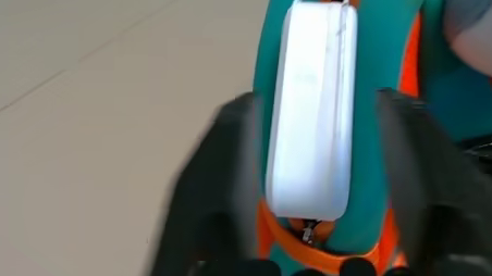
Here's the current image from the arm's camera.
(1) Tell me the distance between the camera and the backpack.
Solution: about 19.8cm
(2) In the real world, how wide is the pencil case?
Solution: about 2.7cm
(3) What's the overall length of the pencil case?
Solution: about 8.7cm
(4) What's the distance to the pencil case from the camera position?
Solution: about 14.8cm
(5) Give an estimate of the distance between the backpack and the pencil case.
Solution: about 7.7cm
